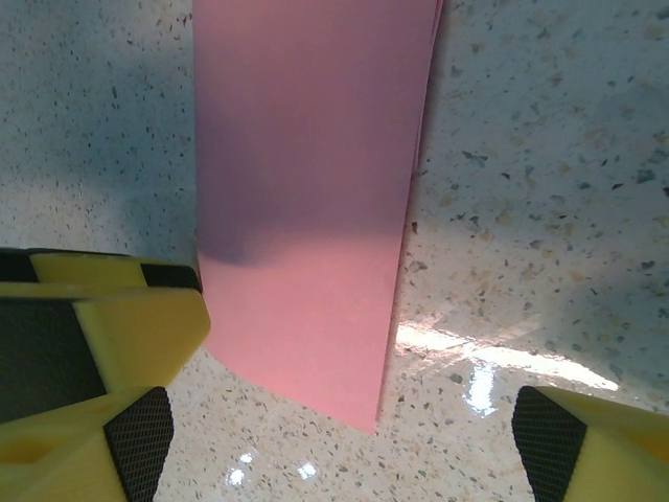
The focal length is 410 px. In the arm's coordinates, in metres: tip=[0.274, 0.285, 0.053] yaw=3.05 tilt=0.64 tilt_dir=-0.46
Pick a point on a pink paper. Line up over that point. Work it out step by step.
Pink paper: pixel (309, 86)
Spot straight below the gripper: (422, 335)
Error right in the picture ~ -0.041 m
Error up in the picture ~ 0.078 m
Picture right, in the arm's axes = (cos(yaw), sin(yaw)) = (cos(3.05), sin(3.05)) = (-0.996, 0.091)
Picture up, in the arm's axes = (-sin(yaw), cos(yaw)) = (-0.091, -0.996)
Move = error right * picture right + error up * picture up = -0.041 * (-0.996, 0.091) + 0.078 * (-0.091, -0.996) = (0.034, -0.081) m
Goal = tip + move = (0.274, 0.285) + (0.034, -0.081) = (0.308, 0.204) m
Length of the move = sqrt(0.034**2 + (-0.081)**2) = 0.088 m
Already lined up (within 0.02 m)? 0.088 >= 0.02, so no
